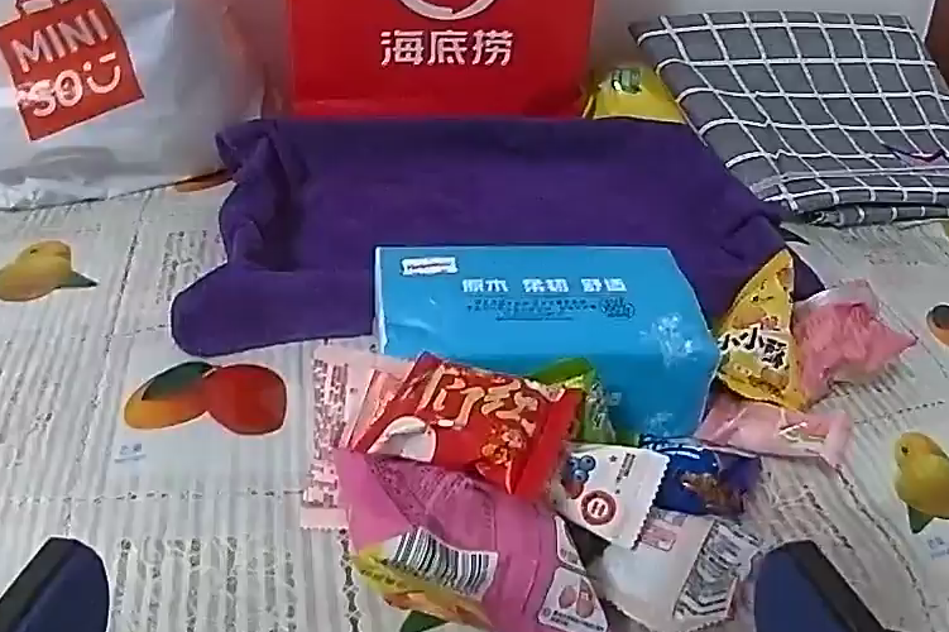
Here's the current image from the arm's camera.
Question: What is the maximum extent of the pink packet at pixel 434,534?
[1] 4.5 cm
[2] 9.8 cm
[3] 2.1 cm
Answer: [2]

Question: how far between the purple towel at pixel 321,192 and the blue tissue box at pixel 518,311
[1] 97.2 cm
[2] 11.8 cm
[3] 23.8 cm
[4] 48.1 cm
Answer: [3]

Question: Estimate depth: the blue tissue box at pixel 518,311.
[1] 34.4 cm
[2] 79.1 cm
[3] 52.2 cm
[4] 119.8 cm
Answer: [1]

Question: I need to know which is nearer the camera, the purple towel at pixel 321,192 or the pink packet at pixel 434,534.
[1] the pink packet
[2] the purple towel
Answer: [1]

